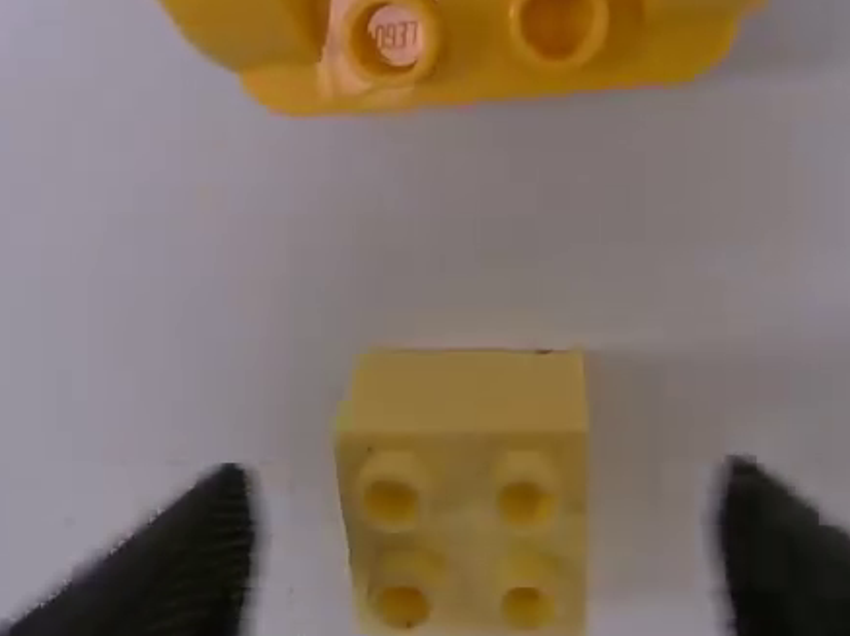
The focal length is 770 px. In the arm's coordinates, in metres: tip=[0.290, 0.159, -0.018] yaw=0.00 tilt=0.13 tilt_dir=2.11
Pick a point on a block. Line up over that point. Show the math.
Block: at (461, 446)
Where the gripper would land: (484, 502)
Error right in the image ≈ -0.002 m
Error up in the image ≈ 0.010 m
Image right, in the arm's axes = (cos(yaw), sin(yaw)) = (cos(0.00), sin(0.00)) = (1.000, 0.000)
Image up, in the arm's axes = (-sin(yaw), cos(yaw)) = (0.000, 1.000)
Move = error right × image right + error up × image up = -0.002 × (1.000, 0.000) + 0.010 × (0.000, 1.000) = (-0.002, 0.010) m
New position = tip + move = (0.290, 0.159) + (-0.002, 0.010) = (0.288, 0.169) m
Length of the move = √((-0.002)² + 0.010²) = 0.010 m
Already lined up (within 0.02 m)? 0.010 < 0.02, so yes
